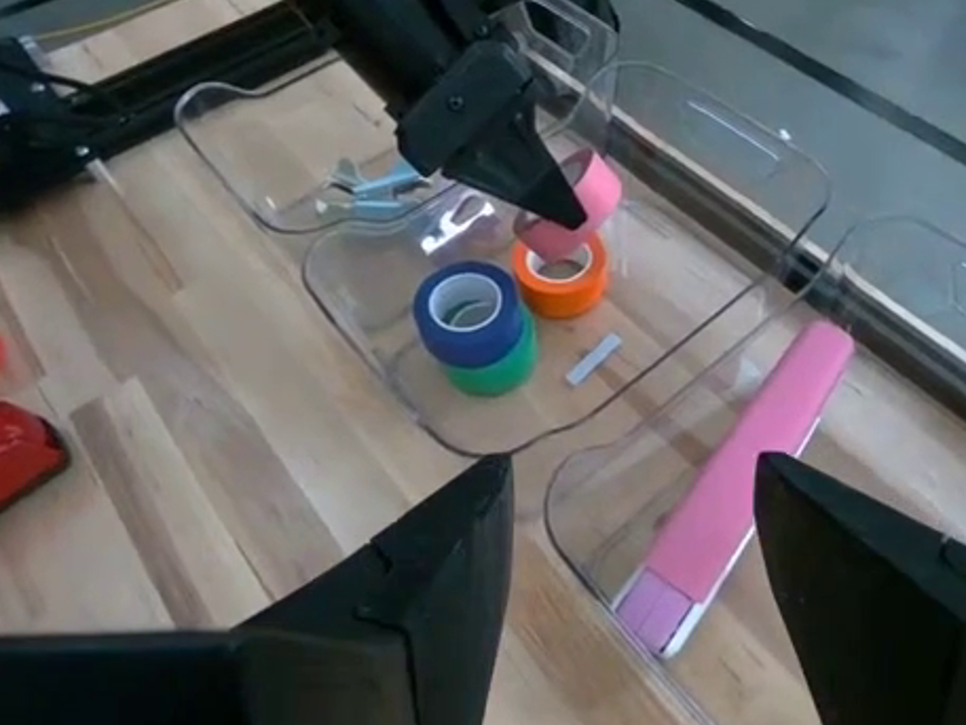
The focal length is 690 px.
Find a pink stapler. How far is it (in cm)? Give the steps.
Pixel: (673, 586)
Opposite edges: (639, 637), (838, 328)
Size in the image = √((838 − 639)² + (637 − 328)²) = 368 px
Real size ≈ 17.6 cm
Depth = focal length × real size / size in the image = 690 × 17.6 / 368 = 33.0 cm
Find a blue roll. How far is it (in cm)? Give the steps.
Pixel: (466, 305)
Opposite edges: (452, 264), (486, 366)
Size in the image = √((486 − 452)² + (366 − 264)²) = 108 px
Real size ≈ 6.6 cm
Depth = focal length × real size / size in the image = 690 × 6.6 / 108 = 42.2 cm
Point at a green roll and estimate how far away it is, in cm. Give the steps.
Pixel: (489, 381)
Opposite edges: (458, 390), (535, 341)
Size in the image = √((535 − 458)² + (390 − 341)²) = 91 px
Real size ≈ 5.5 cm
Depth = focal length × real size / size in the image = 690 × 5.5 / 91 = 41.7 cm
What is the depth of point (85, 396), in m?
0.436
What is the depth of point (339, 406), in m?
0.426
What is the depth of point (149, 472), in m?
0.405
